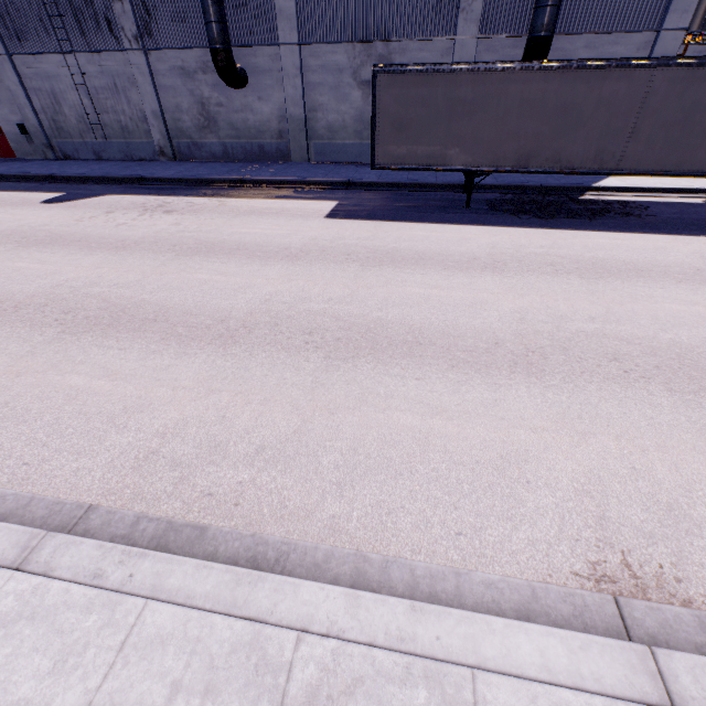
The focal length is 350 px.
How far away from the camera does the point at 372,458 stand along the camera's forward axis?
13.7 ft

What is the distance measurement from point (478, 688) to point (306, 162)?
70.2 ft

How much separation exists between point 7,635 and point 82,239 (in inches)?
435

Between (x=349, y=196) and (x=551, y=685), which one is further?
(x=349, y=196)

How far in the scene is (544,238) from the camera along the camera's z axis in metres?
10.0

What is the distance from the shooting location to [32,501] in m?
3.72

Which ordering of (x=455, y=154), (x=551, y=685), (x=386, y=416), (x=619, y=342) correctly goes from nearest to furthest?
(x=551, y=685) → (x=386, y=416) → (x=619, y=342) → (x=455, y=154)

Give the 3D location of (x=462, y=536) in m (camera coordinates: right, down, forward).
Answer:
(1.07, 1.79, 3.44)

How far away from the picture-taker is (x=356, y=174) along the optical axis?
1639cm

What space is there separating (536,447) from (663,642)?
6.25ft

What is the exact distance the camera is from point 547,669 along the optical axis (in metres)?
2.43

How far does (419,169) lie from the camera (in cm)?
1205

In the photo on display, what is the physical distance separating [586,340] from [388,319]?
3.39m

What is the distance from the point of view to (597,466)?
4.05 m

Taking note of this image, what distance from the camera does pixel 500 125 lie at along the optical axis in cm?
1091

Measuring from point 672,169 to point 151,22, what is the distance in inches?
898

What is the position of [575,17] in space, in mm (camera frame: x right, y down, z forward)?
(9121, -13783, 14484)

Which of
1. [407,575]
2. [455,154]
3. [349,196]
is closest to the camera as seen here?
[407,575]

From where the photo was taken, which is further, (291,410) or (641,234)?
(641,234)

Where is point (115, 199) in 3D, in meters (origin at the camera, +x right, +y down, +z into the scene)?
(-9.73, -6.30, 14.45)

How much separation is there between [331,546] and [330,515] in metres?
0.35

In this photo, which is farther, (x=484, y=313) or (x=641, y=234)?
(x=641, y=234)

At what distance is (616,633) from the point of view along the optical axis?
2.76 metres
